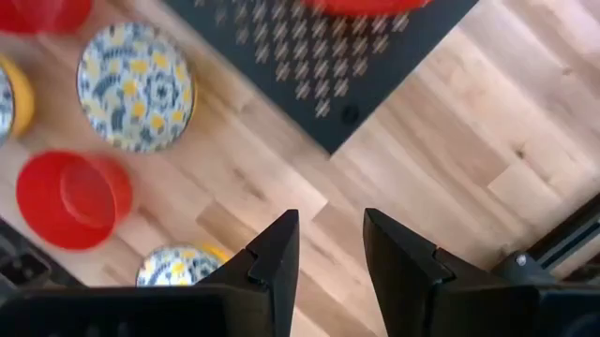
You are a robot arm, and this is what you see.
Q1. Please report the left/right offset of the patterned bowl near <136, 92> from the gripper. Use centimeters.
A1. Left: 19.8 centimeters.

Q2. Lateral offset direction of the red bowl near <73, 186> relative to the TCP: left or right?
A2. Left.

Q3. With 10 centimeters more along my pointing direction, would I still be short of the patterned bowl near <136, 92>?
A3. Yes.

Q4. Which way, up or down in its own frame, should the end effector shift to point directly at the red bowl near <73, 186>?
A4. Down.

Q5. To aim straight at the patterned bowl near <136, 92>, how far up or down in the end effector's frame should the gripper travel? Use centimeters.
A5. Up: 1.8 centimeters.

